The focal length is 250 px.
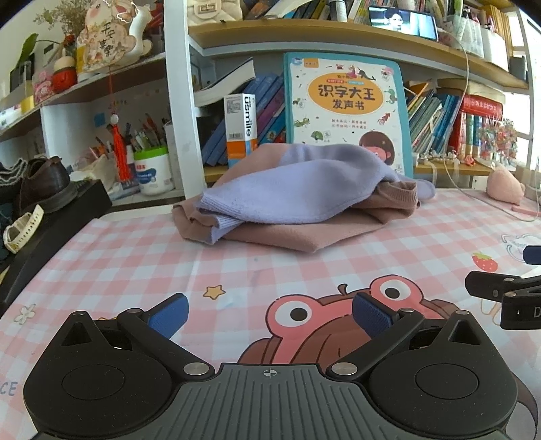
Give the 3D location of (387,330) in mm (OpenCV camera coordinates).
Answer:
(40, 34, 77)

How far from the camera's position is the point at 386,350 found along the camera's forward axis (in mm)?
65

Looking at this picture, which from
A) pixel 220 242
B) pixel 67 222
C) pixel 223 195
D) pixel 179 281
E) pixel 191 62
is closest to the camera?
pixel 179 281

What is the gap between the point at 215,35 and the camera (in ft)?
1.164

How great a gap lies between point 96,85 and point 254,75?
0.399 metres

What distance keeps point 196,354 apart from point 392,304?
159 mm

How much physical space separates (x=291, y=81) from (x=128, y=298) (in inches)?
17.14

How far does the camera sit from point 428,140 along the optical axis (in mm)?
499

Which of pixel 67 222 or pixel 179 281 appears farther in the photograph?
pixel 67 222

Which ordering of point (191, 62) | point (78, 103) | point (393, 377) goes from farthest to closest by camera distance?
point (78, 103) → point (191, 62) → point (393, 377)

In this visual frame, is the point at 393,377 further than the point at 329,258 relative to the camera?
No

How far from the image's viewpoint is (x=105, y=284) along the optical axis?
23.3 cm

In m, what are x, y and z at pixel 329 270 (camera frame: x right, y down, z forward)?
(0.056, 0.036, 0.240)

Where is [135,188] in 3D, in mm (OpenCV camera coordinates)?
(-318, -105, 522)

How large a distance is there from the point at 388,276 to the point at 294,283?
0.091 m

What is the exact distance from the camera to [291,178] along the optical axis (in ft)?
1.021

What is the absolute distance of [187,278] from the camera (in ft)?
0.795

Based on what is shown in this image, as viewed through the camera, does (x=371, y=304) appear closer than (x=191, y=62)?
Yes

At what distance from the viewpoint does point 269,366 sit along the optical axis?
6.0 cm

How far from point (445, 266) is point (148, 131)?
68.6 centimetres

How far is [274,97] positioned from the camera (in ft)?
1.496

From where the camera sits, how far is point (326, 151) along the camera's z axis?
0.376 m

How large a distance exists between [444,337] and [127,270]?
297mm
